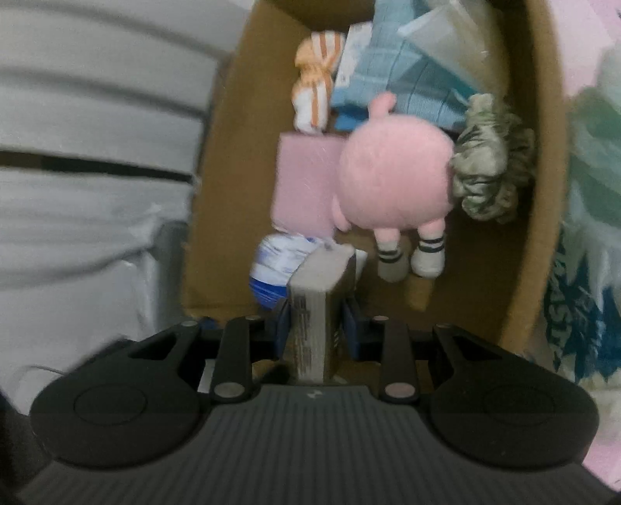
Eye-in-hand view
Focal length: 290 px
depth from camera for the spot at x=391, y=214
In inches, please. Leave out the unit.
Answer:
8.3
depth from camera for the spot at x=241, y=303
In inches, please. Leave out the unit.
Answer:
11.8
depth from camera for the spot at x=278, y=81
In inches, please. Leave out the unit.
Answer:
11.5
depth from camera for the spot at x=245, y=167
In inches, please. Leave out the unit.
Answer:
11.2
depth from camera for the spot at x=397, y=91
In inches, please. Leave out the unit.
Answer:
8.9
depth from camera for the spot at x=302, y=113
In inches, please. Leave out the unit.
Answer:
11.7
